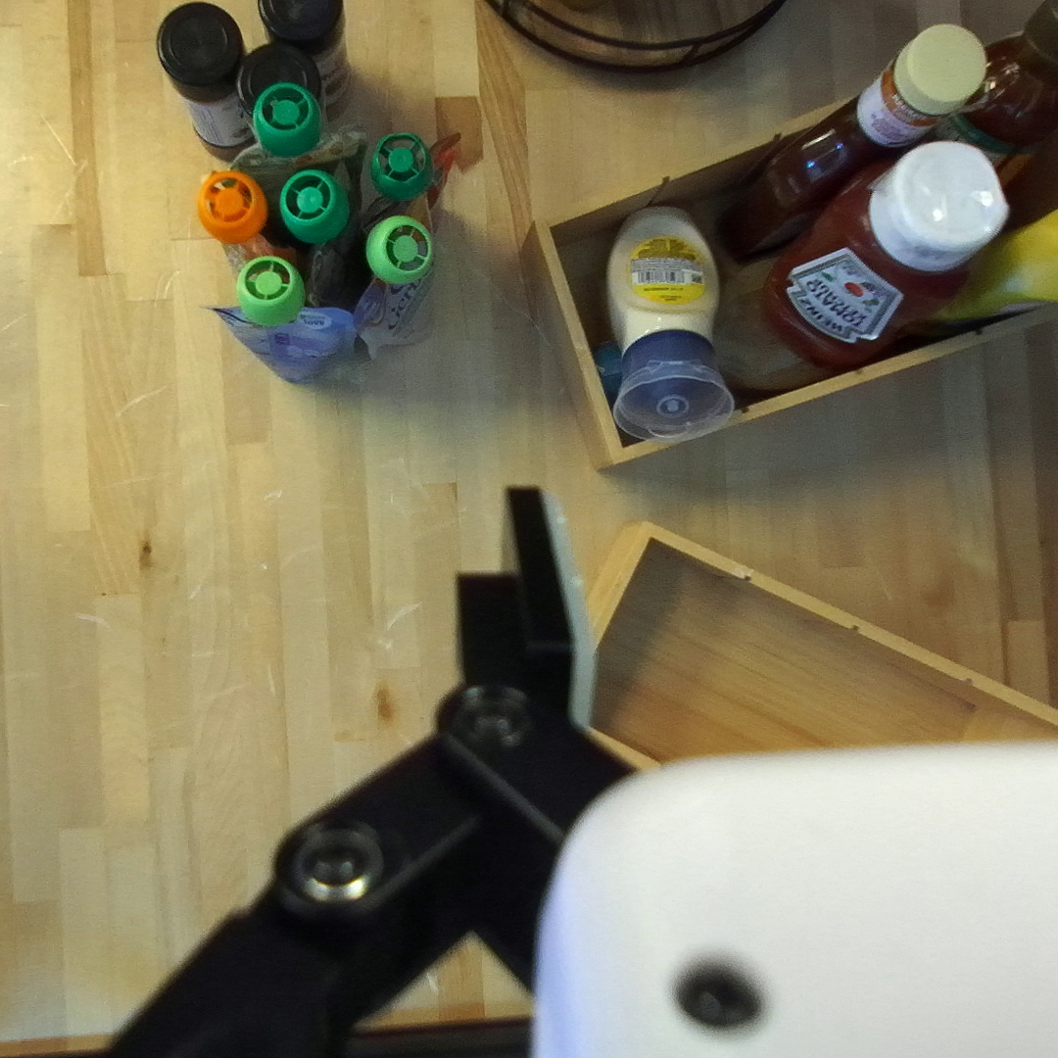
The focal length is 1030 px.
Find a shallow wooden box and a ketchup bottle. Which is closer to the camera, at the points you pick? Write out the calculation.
Shallow wooden box: at (570, 236), depth ≈ 60.7 cm
Ketchup bottle: at (864, 277), depth ≈ 50.0 cm
Compare the depths: 50.0 < 60.7
Closer: ketchup bottle
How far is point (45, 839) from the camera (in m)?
0.62
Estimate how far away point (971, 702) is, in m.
0.63
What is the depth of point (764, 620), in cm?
63.5
